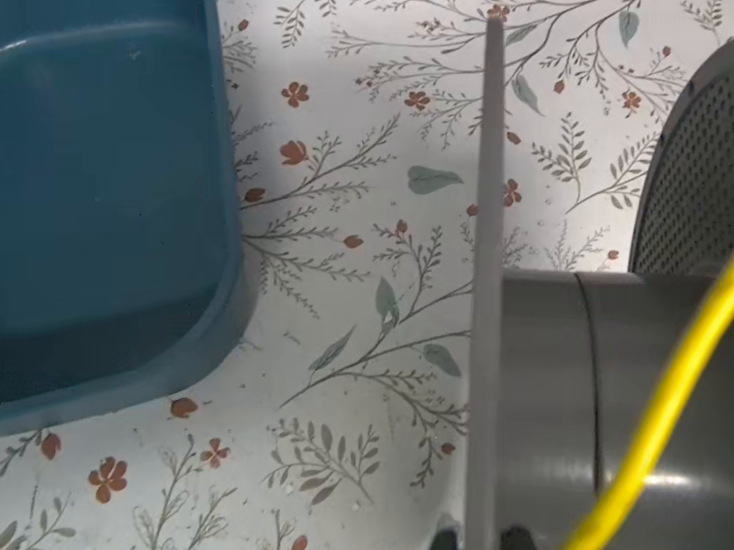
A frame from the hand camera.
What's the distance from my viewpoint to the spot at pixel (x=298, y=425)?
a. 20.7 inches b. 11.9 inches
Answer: b
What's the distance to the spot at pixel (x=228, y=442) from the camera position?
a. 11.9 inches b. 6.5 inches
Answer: a
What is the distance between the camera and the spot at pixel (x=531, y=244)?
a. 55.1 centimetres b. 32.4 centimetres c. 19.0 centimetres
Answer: b
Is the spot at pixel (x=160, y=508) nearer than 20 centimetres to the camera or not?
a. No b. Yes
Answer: a
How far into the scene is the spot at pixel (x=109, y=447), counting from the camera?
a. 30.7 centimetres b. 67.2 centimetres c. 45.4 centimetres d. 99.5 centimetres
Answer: a
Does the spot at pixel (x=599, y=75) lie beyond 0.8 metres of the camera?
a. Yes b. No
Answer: b
